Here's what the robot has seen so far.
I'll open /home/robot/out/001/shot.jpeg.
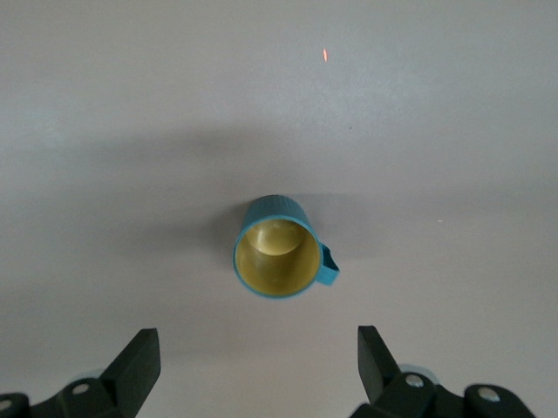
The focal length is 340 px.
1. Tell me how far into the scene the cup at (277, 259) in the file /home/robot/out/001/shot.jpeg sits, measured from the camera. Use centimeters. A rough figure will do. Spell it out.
Forty centimetres
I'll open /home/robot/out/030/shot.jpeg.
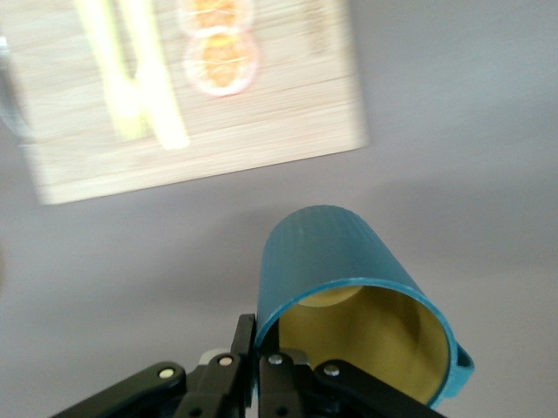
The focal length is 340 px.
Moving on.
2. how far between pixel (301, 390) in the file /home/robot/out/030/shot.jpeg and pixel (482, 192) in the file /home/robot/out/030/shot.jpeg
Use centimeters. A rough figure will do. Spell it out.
Twenty-nine centimetres
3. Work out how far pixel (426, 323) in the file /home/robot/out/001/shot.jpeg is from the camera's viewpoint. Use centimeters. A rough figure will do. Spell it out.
Forty-four centimetres
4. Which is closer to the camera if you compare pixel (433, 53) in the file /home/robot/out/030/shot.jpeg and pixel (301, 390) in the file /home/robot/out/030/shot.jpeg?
Pixel (301, 390) in the file /home/robot/out/030/shot.jpeg
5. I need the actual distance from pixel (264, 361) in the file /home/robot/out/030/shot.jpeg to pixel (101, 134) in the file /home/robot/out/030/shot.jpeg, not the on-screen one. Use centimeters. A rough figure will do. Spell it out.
Thirty centimetres
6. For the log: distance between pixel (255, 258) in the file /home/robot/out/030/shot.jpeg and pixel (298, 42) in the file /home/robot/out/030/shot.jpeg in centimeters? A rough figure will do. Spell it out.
Twenty-one centimetres
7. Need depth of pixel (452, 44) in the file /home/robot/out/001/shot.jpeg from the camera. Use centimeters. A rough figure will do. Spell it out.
Thirty-five centimetres
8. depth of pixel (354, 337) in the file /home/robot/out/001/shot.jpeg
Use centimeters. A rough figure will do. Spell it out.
Forty-four centimetres
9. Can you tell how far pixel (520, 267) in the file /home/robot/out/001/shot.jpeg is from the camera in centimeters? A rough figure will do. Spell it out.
Forty-two centimetres
